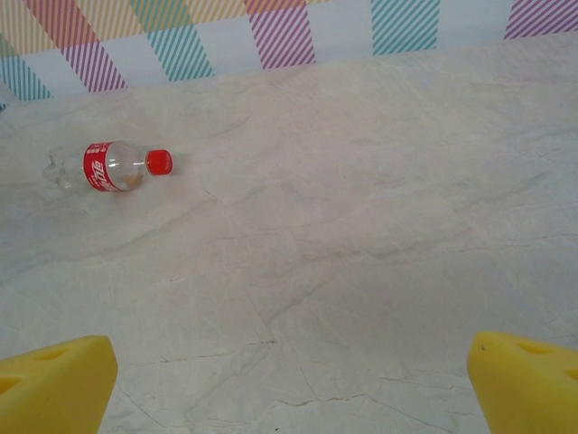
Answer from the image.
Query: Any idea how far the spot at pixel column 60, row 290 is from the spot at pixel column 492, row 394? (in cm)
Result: 41.9 cm.
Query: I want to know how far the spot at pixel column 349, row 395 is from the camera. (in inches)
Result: 10.2 in.
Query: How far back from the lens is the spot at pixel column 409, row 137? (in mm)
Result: 401 mm.
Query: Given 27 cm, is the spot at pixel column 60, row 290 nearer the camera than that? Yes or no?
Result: No.
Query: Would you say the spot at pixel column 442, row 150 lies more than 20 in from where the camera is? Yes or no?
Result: No.
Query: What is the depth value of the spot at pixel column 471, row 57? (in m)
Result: 0.463 m.
